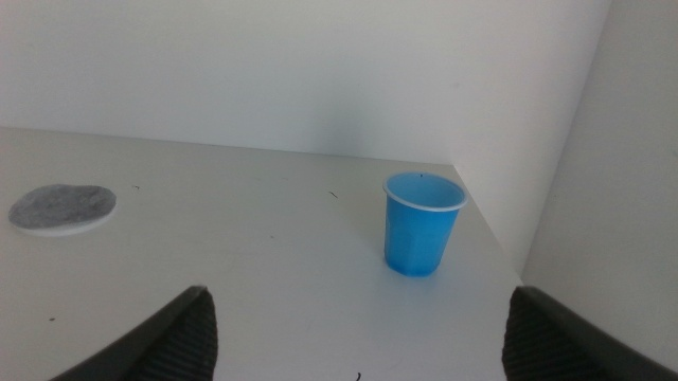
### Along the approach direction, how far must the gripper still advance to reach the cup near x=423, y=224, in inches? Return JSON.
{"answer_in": 9.9}

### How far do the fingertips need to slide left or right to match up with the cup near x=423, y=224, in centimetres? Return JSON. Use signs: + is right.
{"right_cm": 6.1}

